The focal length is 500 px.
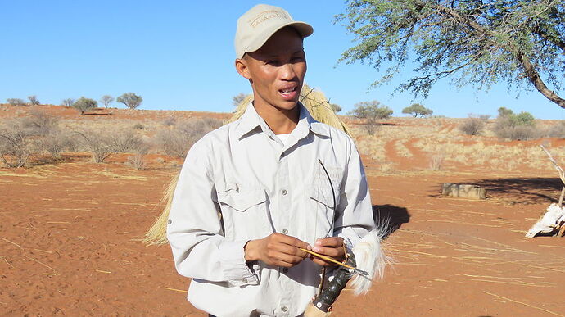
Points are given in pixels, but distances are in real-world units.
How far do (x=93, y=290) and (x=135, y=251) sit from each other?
56.9 inches

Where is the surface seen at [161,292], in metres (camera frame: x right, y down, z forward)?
(-1.12, 1.24, 4.68)

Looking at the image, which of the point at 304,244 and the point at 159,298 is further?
the point at 159,298

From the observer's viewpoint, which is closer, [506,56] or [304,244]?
[304,244]

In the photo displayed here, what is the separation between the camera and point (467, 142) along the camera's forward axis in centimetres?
2898

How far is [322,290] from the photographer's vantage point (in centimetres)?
146

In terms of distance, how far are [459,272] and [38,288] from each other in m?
4.20

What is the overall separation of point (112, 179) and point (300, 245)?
40.6 ft

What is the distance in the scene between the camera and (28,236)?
6402mm

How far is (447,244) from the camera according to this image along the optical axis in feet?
22.3

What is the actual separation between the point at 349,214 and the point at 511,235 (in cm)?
679

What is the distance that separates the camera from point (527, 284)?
504 cm

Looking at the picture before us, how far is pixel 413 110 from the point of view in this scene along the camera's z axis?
2544 inches

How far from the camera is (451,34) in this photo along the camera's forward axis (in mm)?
9359

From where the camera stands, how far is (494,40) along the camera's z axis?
8.48m

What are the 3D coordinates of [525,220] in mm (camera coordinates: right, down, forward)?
(4238, 1086, 8805)

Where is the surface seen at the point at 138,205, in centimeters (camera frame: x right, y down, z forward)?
(-262, 85, 918)

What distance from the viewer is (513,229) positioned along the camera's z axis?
26.1ft

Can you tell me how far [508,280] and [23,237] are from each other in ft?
18.6

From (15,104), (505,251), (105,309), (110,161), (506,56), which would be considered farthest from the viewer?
(15,104)

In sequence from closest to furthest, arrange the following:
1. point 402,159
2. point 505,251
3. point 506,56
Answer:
point 505,251 < point 506,56 < point 402,159

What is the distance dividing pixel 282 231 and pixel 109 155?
54.6ft

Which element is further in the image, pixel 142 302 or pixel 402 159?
pixel 402 159
